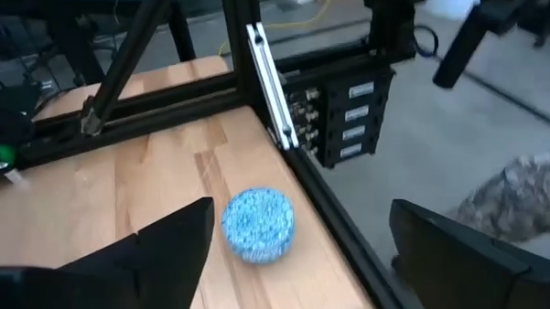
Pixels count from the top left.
Hey, which is nearer the camera, the spot at pixel (481, 157) or the spot at pixel (292, 37)? The spot at pixel (481, 157) sits closer.
Any idea how far the spot at pixel (489, 170) is from the spot at pixel (168, 122)? That's roughly 150 centimeters.
Of the spot at pixel (267, 183) and the spot at pixel (168, 122), which is a longer way from the camera? Probably the spot at pixel (168, 122).
Estimate depth: the spot at pixel (399, 129). The spot at pixel (399, 129) sits about 162 centimeters away.
Estimate the real-world distance between the spot at pixel (481, 157) and the spot at pixel (267, 183). ~150 centimeters
What's the depth to the spot at pixel (489, 170)? I'd estimate 137 centimeters.
